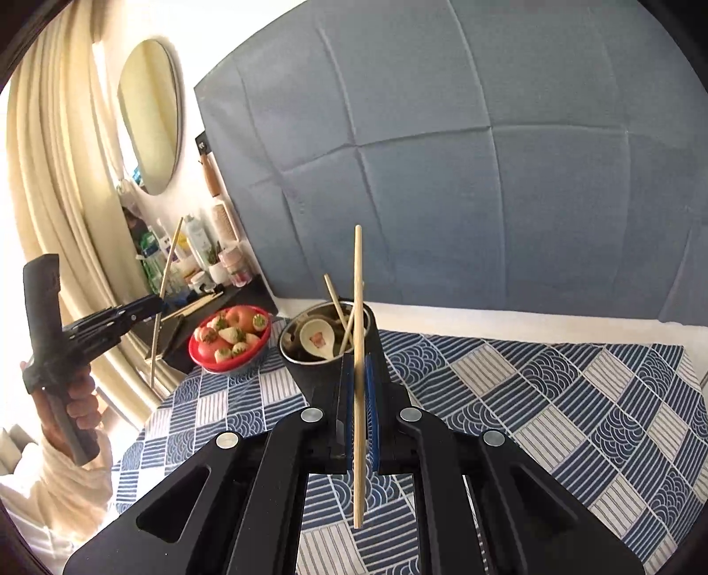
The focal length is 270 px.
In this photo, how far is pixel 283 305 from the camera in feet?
2.338

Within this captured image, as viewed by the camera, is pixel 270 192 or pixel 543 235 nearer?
pixel 543 235

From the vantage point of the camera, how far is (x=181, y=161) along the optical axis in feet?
2.000

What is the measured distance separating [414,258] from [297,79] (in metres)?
0.381

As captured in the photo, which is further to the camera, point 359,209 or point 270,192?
point 270,192

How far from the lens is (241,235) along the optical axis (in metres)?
0.653

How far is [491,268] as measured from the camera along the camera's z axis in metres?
0.398

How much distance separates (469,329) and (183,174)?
84.1 centimetres

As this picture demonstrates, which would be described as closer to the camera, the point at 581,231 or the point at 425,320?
the point at 581,231

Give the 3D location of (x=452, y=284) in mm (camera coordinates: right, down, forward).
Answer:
(173, -18, 454)

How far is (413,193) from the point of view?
390 mm

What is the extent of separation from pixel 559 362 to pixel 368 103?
1.568ft

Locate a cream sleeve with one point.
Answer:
[58, 482]

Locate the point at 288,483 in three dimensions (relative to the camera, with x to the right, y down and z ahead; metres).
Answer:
(-0.015, 0.045, 0.052)

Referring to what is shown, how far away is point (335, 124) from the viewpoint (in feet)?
1.240

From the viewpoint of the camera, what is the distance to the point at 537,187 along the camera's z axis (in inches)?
11.40

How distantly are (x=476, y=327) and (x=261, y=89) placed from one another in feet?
1.933

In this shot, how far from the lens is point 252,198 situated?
56.6 centimetres
